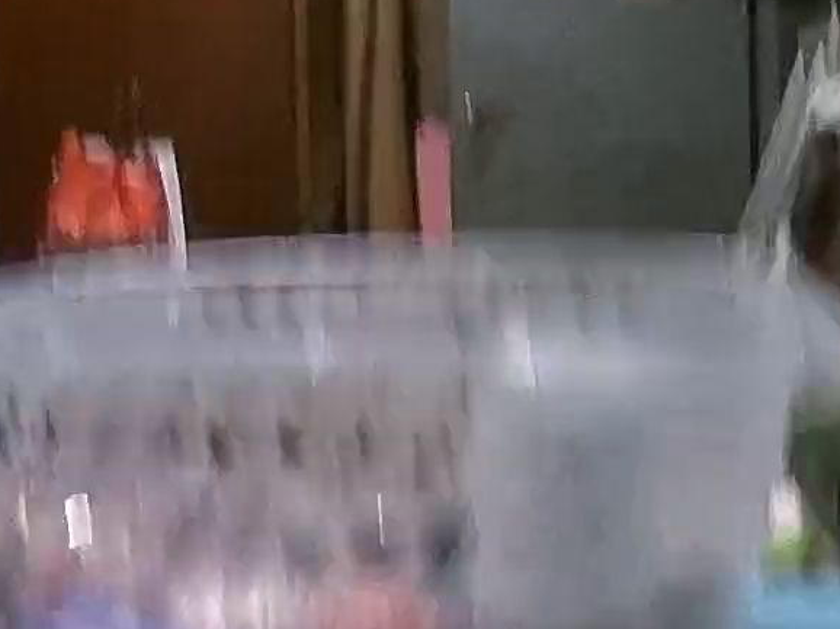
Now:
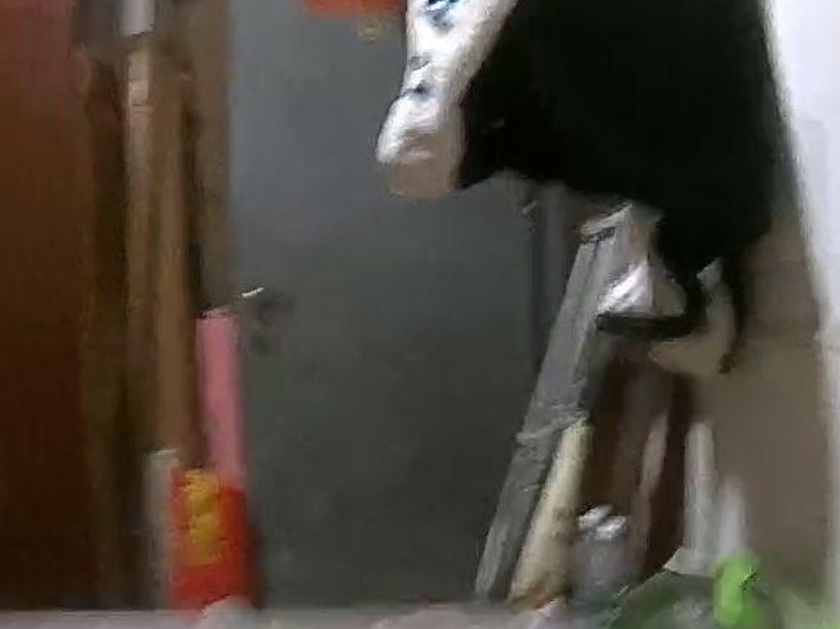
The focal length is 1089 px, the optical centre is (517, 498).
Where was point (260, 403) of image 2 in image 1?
[474, 217]
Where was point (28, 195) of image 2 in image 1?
[244, 11]
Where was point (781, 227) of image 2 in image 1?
out of view
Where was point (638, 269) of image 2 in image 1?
out of view
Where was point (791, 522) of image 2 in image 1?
out of view
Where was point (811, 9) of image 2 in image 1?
out of view
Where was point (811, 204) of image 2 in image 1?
out of view
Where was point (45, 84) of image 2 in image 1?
out of view
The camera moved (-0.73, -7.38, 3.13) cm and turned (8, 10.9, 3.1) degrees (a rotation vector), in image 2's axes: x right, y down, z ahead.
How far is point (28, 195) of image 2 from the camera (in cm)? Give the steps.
Same point in image 1: (244, 11)
Lens distortion: too large to triangulate
Depth by eye ≈ 215.6 cm
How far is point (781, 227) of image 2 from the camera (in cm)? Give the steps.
Same point in image 1: out of view, so can't triangulate
Depth by eye ≈ 130.0 cm
